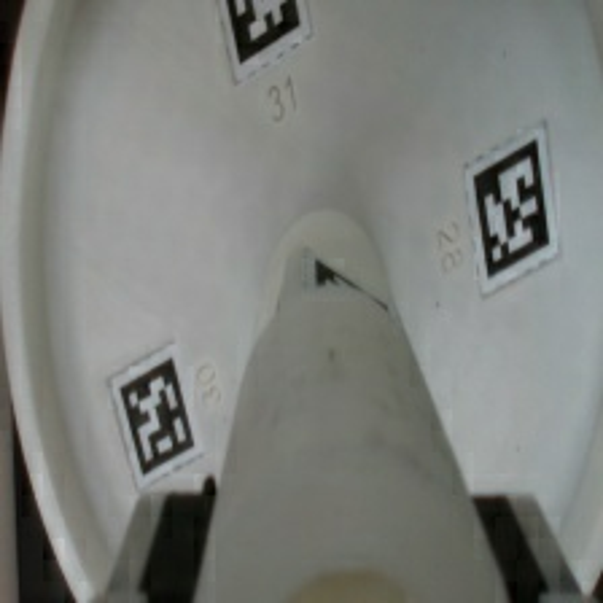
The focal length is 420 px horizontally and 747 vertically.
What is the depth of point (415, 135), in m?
0.14
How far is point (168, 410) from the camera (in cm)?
15.1
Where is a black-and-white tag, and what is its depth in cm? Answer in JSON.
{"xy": [510, 189], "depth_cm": 13.6}
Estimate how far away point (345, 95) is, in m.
0.13
